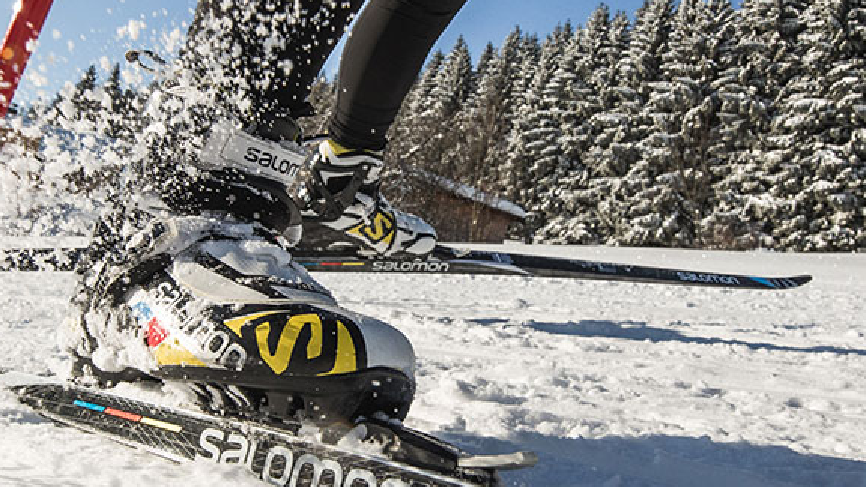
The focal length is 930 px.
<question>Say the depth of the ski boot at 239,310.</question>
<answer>686 millimeters</answer>
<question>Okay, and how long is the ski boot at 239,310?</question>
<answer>326 millimeters</answer>
